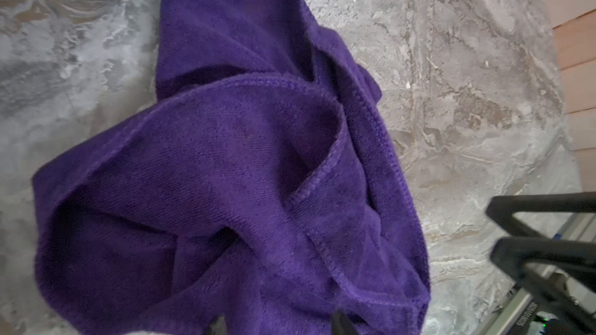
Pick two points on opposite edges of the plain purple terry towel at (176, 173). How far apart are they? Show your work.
Real span ≈ 19.3 cm
Opposite edges: (36, 173), (401, 173)
Span in pixels = 401 - 36 = 365 px
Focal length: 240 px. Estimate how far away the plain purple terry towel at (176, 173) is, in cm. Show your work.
Distance = focal length · real span / span in pixels = 240 · 19.3 / 365 = 12.7 cm
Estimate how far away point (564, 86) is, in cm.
37.3
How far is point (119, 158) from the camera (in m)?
0.11
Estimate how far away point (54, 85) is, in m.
0.12
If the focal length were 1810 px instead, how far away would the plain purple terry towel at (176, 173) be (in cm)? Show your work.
Distance = focal length · real span / span in pixels = 1810 · 19.3 / 365 = 95.7 cm
